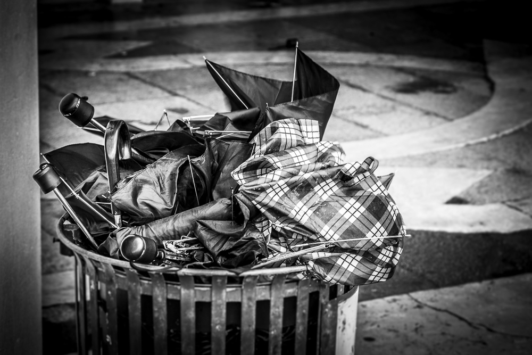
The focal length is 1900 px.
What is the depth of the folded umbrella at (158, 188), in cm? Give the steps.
Opposite edges: (112, 201), (204, 147)
True size ≈ 21.2 cm
Size in pixels = √((204 − 112)² + (201 − 147)²) = 107 px
Distance = focal length × true size ÷ size in pixels = 1900 × 21.2 ÷ 107 = 376.4 cm
